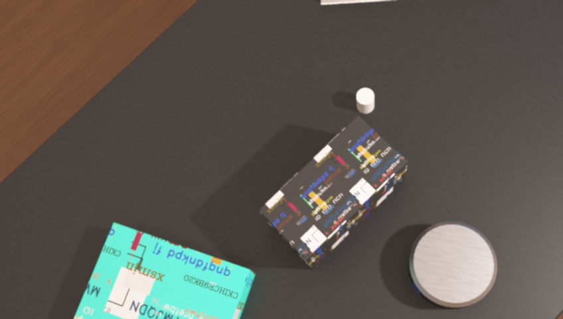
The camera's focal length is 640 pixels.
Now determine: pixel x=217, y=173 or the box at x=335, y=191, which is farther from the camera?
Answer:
Pixel x=217, y=173
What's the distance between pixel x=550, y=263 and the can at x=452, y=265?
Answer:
10.8 cm
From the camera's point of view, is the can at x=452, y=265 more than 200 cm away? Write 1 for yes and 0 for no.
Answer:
0
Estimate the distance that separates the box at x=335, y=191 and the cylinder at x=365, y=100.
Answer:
12.7 cm
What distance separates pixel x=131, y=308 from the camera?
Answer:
66.3 cm
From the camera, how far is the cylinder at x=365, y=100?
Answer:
69.8 cm
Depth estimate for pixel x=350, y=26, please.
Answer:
75.7 cm
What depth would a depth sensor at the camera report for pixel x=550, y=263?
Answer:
65.1 cm
